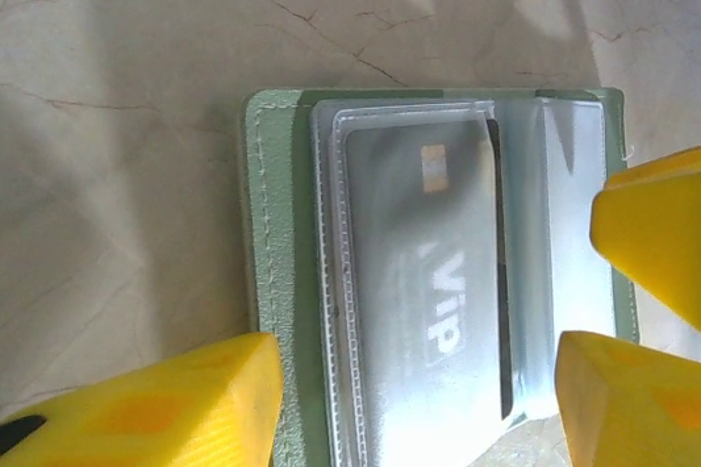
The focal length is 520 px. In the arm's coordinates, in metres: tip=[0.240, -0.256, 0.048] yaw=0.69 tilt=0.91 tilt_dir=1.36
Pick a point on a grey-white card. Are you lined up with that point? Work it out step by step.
Grey-white card: at (421, 282)
Spot straight below the gripper: (345, 338)
Gap right in the picture ≈ 0.021 m
Gap up in the picture ≈ 0.010 m
Picture right, in the arm's axes = (cos(yaw), sin(yaw)) = (cos(0.69), sin(0.69)) = (0.771, 0.637)
Picture up, in the arm's axes = (-sin(yaw), cos(yaw)) = (-0.637, 0.771)
Move = gap right × picture right + gap up × picture up = 0.021 × (0.771, 0.637) + 0.010 × (-0.637, 0.771) = (0.010, 0.021) m
Goal = tip + move = (0.240, -0.256) + (0.010, 0.021) = (0.250, -0.235) m
Distance to move = √(0.010² + 0.021²) = 0.023 m
Lined up (within 0.02 m)? 0.023 ≥ 0.02, so no
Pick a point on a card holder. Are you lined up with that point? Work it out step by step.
Card holder: at (268, 241)
Spot straight below the gripper: (345, 338)
Gap right in the picture ≈ -0.016 m
Gap up in the picture ≈ 0.022 m
Picture right, in the arm's axes = (cos(yaw), sin(yaw)) = (cos(0.69), sin(0.69)) = (0.771, 0.637)
Picture up, in the arm's axes = (-sin(yaw), cos(yaw)) = (-0.637, 0.771)
Move = gap right × picture right + gap up × picture up = -0.016 × (0.771, 0.637) + 0.022 × (-0.637, 0.771) = (-0.026, 0.007) m
Goal = tip + move = (0.240, -0.256) + (-0.026, 0.007) = (0.214, -0.249) m
Distance to move = √((-0.026)² + 0.007²) = 0.027 m
Lined up (within 0.02 m)? 0.027 ≥ 0.02, so no
